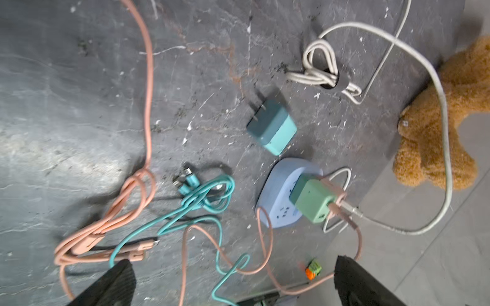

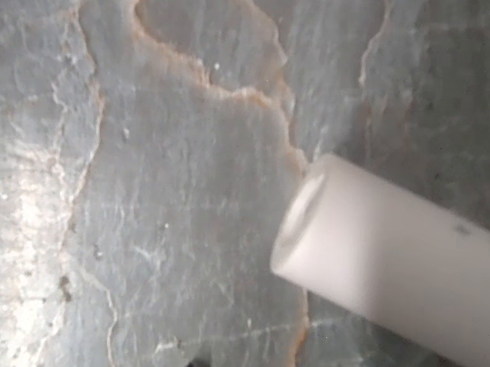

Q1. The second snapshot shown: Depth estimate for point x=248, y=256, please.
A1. around 3.5in

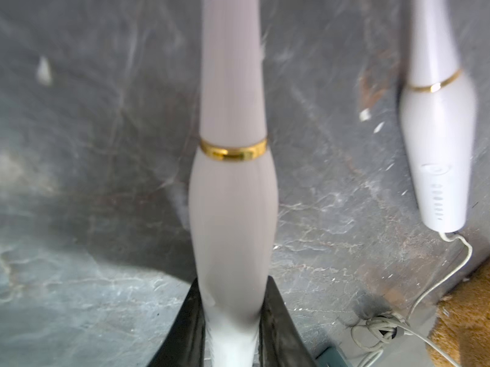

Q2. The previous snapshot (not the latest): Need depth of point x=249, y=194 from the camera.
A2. around 3.5in

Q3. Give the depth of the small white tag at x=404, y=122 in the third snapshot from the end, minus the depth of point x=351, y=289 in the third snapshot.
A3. 11.8in

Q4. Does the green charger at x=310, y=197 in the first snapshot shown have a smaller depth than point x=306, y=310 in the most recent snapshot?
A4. no

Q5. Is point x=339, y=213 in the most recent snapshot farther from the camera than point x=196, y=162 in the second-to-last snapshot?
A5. yes

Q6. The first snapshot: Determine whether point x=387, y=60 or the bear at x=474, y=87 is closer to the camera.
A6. point x=387, y=60

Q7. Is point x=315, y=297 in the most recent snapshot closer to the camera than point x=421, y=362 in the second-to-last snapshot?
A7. no

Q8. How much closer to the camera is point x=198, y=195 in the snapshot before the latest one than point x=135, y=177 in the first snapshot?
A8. 2.8in

